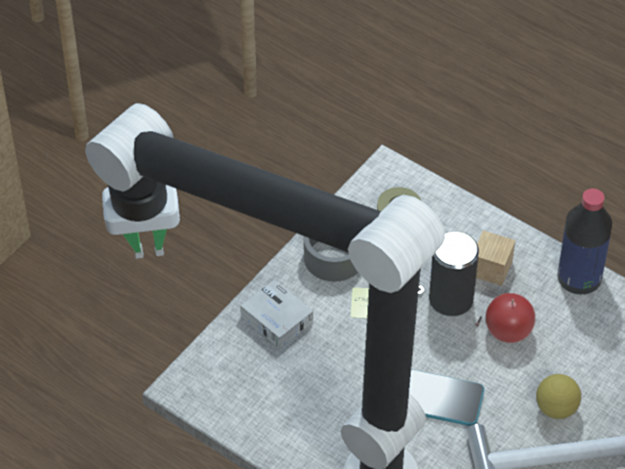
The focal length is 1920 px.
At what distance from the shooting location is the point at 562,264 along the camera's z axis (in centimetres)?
280.8

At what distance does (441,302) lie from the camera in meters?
2.779

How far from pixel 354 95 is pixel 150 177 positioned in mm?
1838

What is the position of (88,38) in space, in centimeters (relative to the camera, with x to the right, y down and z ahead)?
(-50.2, -43.9, 430.9)

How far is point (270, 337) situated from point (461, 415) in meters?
0.299

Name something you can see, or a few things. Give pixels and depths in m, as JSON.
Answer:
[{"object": "box", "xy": [276, 314], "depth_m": 2.773}, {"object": "can", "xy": [454, 275], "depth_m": 2.722}]

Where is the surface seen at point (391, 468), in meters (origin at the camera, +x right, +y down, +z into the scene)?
(0.104, 0.309, 2.541)

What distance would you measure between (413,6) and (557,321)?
1.706 meters

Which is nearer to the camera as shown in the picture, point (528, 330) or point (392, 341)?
point (392, 341)

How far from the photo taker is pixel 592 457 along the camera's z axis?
263.9 cm

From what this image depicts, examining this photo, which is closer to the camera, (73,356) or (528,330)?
(528,330)

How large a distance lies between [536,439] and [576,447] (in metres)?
0.064

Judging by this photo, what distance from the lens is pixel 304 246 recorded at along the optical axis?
111.70 inches

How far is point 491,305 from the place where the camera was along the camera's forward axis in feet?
9.018

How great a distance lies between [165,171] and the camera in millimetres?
2370

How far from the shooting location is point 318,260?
281.4 centimetres

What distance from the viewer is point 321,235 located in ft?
7.349

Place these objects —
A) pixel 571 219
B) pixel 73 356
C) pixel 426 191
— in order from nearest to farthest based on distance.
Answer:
pixel 571 219 → pixel 426 191 → pixel 73 356
